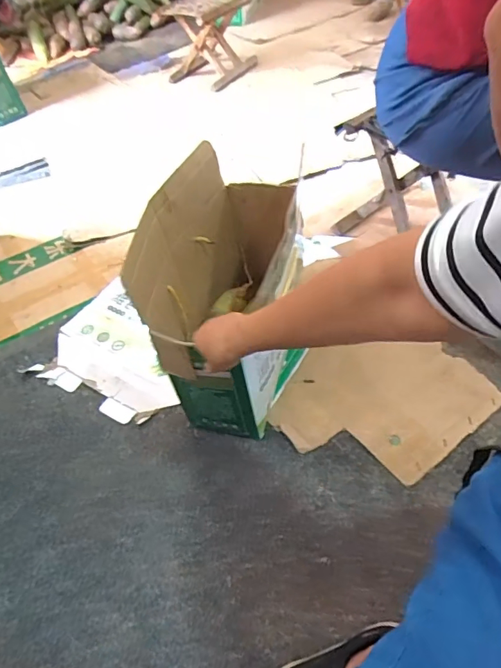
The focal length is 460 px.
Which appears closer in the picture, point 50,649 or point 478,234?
point 478,234

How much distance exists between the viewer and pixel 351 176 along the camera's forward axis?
1.29m

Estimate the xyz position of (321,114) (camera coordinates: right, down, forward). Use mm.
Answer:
(256, -793, 1670)

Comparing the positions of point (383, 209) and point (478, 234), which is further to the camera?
point (383, 209)

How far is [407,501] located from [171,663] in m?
0.40

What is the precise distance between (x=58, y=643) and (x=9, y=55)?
225.0cm

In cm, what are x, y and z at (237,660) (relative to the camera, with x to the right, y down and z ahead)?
(-1.7, 42.3, 60.0)

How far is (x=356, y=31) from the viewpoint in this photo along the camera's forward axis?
6.489 ft

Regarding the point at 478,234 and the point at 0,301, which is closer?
the point at 478,234

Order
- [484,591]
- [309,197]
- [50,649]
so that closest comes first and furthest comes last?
[484,591], [50,649], [309,197]

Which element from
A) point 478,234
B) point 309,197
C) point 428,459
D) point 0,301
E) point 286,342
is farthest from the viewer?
point 309,197

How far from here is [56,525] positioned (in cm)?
73.1

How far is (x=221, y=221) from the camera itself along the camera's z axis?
83.8cm

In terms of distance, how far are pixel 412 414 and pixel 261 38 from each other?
1.91 m

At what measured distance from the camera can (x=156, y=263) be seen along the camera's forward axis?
698 millimetres

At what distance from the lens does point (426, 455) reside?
0.75 metres

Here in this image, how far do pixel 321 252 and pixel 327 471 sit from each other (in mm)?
521

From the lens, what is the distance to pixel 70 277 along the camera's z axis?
1.11 metres

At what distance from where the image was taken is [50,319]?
1.02 metres

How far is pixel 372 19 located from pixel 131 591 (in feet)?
7.59

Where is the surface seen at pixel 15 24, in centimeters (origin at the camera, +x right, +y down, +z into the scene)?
(-103.6, -136.7, 204.4)

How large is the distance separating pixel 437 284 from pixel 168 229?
540mm

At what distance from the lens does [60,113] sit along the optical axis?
1737mm
